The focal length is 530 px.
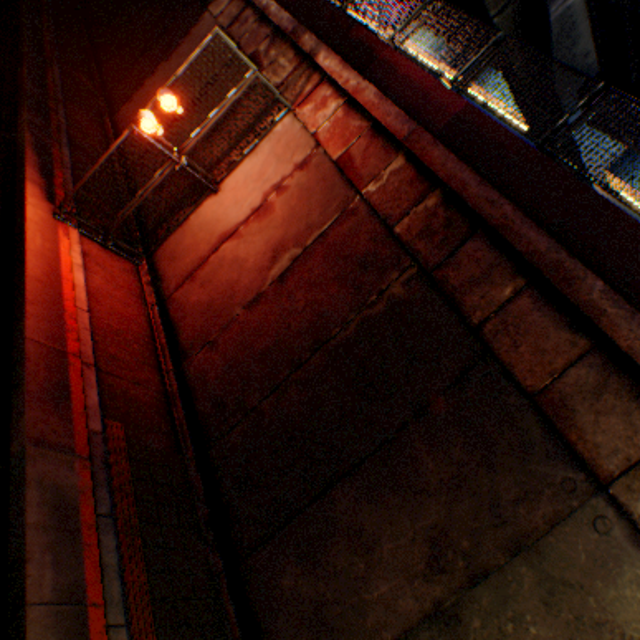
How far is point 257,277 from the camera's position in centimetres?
1000

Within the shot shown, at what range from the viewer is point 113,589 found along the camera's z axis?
6172mm

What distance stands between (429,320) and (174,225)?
7.55 m

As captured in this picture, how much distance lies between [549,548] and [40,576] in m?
5.22

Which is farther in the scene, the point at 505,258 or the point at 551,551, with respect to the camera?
the point at 505,258

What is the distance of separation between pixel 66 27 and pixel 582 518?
2692cm

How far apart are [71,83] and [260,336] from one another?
14.3m

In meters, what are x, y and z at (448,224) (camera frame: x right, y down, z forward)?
(1.89, -1.39, 7.55)

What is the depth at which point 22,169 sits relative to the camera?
12238mm

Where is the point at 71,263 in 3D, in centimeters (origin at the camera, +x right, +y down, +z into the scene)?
(-460, -104, 1058)

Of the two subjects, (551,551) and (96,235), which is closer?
(551,551)

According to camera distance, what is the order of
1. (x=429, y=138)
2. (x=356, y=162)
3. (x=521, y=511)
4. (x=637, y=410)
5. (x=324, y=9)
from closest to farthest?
1. (x=637, y=410)
2. (x=521, y=511)
3. (x=429, y=138)
4. (x=356, y=162)
5. (x=324, y=9)

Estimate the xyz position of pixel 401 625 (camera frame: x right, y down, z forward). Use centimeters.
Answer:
(90, 336, 565)

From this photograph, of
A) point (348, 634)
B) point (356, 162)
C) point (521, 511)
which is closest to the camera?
point (521, 511)

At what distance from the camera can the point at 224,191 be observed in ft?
39.6

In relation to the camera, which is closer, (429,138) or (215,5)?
(429,138)

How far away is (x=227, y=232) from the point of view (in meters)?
11.3

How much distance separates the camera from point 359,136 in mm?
9764

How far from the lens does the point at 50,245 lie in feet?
34.4

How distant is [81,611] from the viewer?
5753 mm

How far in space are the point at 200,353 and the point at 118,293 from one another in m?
2.34

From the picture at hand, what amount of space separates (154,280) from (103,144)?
22.3 ft

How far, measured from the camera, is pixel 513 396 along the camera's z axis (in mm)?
5890
